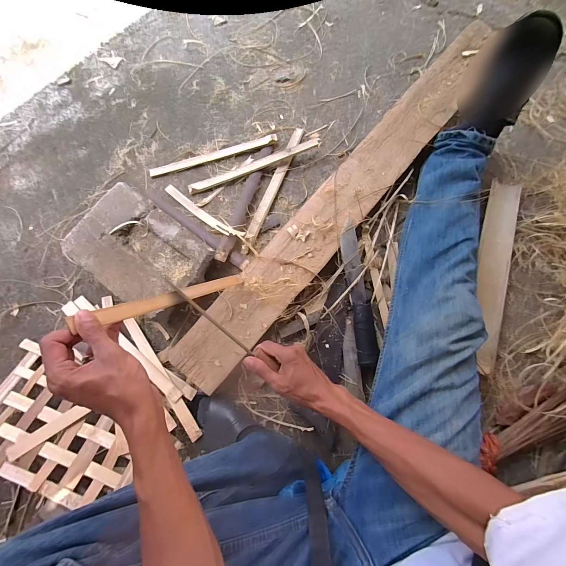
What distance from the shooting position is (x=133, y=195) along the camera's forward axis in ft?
2.030

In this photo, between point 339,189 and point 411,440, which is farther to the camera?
point 339,189

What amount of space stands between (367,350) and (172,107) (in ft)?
2.653

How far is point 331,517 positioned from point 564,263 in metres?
0.678

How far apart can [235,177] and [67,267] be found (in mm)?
469

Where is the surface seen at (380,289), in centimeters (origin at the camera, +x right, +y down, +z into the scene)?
(21.3, 1.4, 62.2)

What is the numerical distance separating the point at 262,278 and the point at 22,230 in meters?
0.639

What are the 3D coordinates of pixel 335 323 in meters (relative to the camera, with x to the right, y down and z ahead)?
(0.114, 0.089, 0.615)

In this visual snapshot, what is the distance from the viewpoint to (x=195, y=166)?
2.457 ft

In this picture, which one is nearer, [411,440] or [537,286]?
[411,440]

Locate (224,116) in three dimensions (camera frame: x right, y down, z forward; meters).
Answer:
(-0.158, -0.451, 0.770)

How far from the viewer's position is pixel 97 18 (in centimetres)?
84.6

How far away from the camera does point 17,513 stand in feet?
1.949

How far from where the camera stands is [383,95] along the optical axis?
29.67 inches

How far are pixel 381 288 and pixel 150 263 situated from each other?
0.498m

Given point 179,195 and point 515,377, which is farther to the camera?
point 179,195

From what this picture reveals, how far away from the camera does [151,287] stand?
0.589 meters

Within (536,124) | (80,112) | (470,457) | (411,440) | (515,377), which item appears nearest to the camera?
(411,440)

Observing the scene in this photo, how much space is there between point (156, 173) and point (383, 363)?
70.9 centimetres

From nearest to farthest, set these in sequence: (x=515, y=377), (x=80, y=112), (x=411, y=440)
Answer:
(x=411, y=440) < (x=515, y=377) < (x=80, y=112)

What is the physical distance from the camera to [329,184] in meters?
0.658

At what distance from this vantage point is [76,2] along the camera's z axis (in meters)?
0.863

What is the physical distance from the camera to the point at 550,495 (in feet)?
0.895
